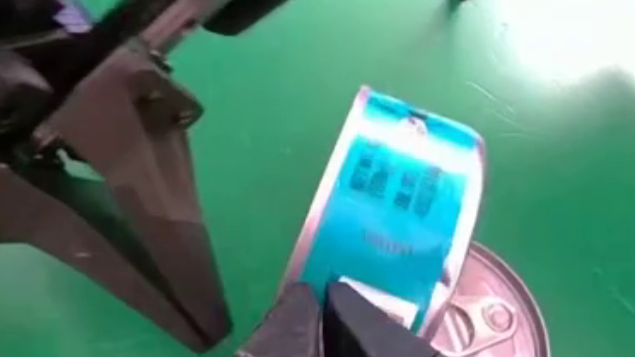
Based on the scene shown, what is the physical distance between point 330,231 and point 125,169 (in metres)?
0.061

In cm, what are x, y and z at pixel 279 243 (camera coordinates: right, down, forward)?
(-1.7, 2.8, 24.1)

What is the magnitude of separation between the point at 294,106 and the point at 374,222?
0.177 meters

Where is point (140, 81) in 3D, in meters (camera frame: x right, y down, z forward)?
(-0.046, -0.025, 0.144)

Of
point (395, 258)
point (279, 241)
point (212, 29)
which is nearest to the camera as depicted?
point (395, 258)

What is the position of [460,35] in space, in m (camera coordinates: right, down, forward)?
(0.080, -0.081, 0.329)

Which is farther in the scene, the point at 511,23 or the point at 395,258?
the point at 511,23

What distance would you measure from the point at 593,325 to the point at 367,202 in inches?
5.72

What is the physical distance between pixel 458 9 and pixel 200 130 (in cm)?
17.2

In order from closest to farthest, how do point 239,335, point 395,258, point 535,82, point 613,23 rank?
point 395,258 < point 239,335 < point 535,82 < point 613,23

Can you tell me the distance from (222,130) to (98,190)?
0.376 ft

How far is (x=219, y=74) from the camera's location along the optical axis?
30.7cm

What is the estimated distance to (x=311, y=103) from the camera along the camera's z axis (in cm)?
29.4

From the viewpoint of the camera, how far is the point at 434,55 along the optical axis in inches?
12.50

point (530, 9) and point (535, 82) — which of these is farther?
point (530, 9)

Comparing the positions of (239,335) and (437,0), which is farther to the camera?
(437,0)

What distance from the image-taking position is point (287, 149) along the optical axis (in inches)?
10.79

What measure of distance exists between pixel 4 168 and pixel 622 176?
25.6 cm

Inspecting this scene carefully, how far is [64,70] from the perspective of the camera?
0.498 feet

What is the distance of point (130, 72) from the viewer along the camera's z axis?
13.9 centimetres

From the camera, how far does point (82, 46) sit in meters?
0.151

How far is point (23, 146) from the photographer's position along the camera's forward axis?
155 millimetres

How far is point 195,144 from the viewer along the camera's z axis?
27.6 centimetres
